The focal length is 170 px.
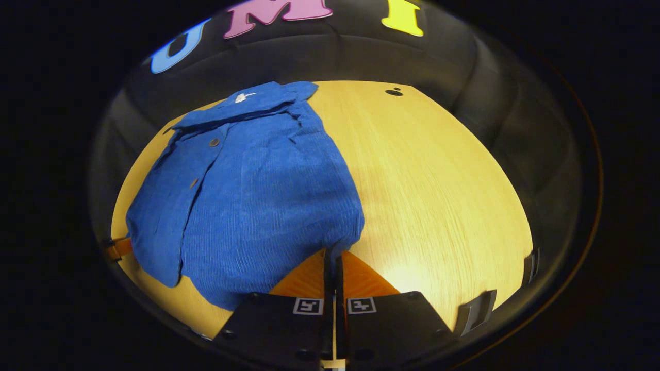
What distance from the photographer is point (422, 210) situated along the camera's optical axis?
0.162m

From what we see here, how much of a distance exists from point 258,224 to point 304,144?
0.466 ft

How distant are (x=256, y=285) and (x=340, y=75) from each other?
664 mm

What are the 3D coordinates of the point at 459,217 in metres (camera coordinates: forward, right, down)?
(0.151, 0.153, 0.037)

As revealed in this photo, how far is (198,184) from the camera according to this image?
0.594ft

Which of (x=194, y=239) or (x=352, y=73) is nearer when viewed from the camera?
(x=194, y=239)

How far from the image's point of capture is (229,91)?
0.454 meters

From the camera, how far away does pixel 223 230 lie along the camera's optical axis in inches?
5.91

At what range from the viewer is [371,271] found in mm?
102

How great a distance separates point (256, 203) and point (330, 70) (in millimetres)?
563

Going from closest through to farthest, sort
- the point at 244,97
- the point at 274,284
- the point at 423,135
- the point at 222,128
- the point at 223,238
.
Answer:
the point at 274,284 < the point at 223,238 < the point at 423,135 < the point at 222,128 < the point at 244,97

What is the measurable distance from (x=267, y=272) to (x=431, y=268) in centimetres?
15.6

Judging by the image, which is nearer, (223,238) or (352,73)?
(223,238)

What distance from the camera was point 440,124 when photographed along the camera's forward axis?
0.892 ft

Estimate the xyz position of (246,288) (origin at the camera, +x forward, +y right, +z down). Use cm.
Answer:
(11.2, -7.8, 10.4)

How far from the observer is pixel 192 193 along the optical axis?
0.169 meters

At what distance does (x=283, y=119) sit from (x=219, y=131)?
0.148m

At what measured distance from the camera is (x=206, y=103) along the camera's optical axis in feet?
1.527

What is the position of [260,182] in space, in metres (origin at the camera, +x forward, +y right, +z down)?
(0.190, -0.087, -0.010)

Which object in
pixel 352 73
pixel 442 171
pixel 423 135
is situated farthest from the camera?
pixel 352 73

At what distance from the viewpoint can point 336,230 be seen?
0.151 meters

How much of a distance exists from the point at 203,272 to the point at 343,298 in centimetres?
14.9

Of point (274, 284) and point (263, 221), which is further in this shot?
point (263, 221)
